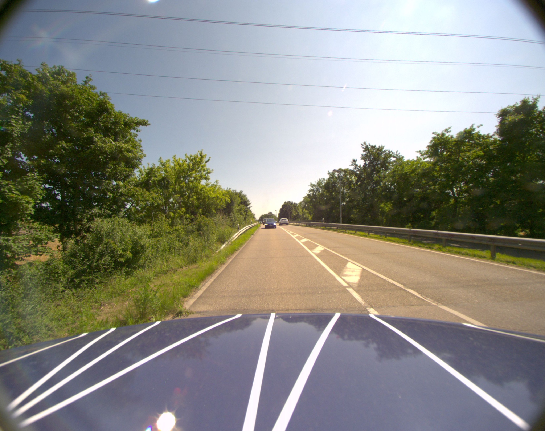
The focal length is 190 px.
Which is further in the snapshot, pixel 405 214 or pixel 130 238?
pixel 405 214

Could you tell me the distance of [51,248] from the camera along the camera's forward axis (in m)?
4.96

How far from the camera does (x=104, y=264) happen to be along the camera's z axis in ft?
16.0

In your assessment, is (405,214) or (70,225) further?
(405,214)

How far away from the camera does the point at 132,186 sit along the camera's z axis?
953 cm

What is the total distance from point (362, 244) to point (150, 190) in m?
12.2

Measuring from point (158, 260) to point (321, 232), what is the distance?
15.7 metres

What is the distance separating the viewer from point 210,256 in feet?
24.2

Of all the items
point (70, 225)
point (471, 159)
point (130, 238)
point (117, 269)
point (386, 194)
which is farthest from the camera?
point (386, 194)

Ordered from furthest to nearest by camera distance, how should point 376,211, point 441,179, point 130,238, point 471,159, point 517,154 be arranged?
point 376,211 > point 441,179 > point 471,159 > point 517,154 > point 130,238

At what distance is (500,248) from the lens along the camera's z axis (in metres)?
5.98

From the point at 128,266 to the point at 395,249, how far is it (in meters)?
10.7

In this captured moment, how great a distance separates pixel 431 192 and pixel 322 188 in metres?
22.1

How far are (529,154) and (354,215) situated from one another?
73.0 feet

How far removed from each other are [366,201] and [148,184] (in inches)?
885

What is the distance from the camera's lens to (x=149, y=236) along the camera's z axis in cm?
904

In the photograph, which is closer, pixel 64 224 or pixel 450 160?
pixel 64 224

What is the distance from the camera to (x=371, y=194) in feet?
80.3

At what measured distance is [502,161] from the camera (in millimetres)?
10318

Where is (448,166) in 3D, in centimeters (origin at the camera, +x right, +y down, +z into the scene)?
(1246, -360, 1362)

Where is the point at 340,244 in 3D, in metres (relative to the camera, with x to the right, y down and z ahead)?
(4.07, 1.60, 11.62)

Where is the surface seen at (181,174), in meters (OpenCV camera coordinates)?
(-6.01, -2.79, 12.52)

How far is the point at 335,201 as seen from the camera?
106 ft
